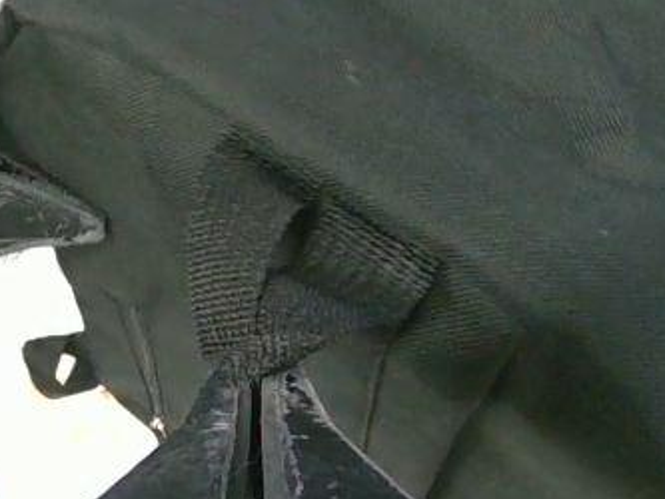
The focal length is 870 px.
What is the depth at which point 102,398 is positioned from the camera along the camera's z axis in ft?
1.867

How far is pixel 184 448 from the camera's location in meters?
0.095

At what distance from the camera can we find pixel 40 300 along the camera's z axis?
0.601m

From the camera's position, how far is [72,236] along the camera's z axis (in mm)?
301

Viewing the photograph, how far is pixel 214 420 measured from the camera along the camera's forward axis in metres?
0.104

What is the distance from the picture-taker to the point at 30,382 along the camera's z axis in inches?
22.66

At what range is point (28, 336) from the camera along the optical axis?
1.937 ft

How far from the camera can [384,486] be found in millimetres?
84
